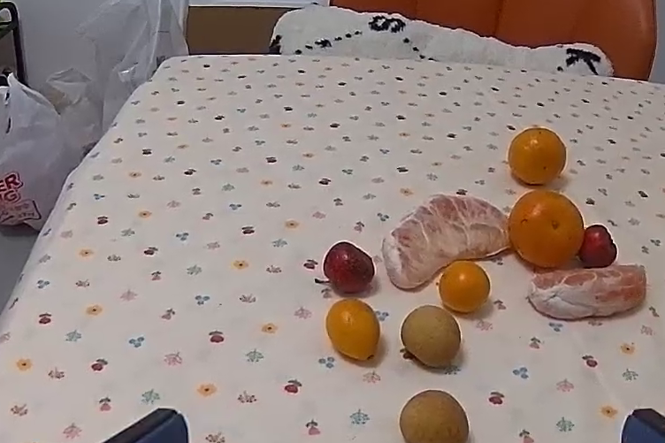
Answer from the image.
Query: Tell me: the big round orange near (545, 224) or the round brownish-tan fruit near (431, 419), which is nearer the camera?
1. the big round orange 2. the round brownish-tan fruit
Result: 2.
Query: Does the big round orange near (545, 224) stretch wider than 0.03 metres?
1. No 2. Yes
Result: 2.
